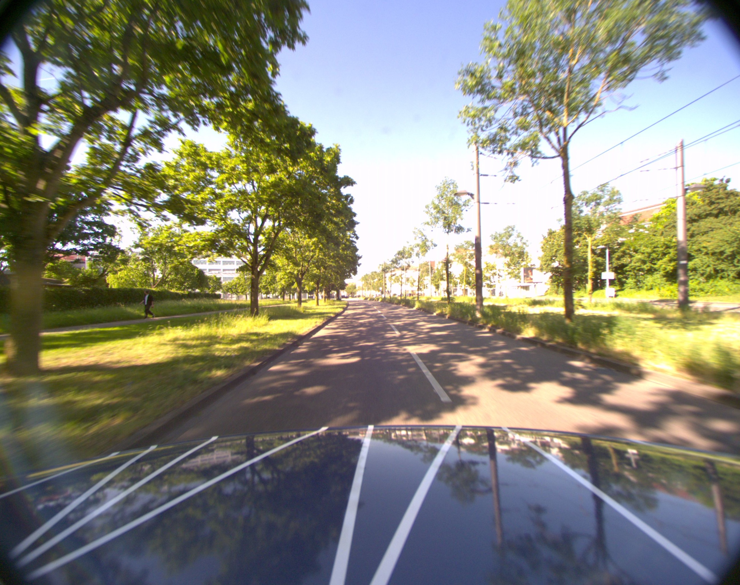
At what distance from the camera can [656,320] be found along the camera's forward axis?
11633mm

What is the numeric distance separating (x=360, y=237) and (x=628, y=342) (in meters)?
30.6

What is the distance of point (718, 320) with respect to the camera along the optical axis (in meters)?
10.5

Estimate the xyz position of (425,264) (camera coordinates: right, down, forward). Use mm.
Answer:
(12002, -6750, 57621)

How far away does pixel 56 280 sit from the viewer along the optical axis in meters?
26.6

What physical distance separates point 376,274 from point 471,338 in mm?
57999

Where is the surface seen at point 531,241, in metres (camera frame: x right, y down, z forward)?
(15.52, -5.22, 25.26)

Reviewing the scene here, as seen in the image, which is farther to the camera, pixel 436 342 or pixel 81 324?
pixel 81 324

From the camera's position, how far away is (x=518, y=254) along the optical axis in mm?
25348

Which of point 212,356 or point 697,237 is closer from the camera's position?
point 212,356

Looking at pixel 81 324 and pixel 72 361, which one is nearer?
pixel 72 361

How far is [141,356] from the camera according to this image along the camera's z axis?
6.69 meters

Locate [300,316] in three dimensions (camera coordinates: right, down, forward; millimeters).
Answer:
(-4642, 1415, 17020)

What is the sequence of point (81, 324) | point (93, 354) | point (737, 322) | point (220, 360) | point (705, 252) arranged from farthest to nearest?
point (705, 252)
point (81, 324)
point (737, 322)
point (93, 354)
point (220, 360)

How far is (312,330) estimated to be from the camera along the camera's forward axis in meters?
11.1

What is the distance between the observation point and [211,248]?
9.48 m

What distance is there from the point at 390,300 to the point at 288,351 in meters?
36.4

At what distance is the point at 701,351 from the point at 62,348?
1516 centimetres

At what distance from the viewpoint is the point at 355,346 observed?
8234 millimetres

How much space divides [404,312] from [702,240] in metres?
29.1

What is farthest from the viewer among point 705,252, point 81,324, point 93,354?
point 705,252

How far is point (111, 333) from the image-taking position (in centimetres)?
1022

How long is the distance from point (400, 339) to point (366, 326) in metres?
4.20
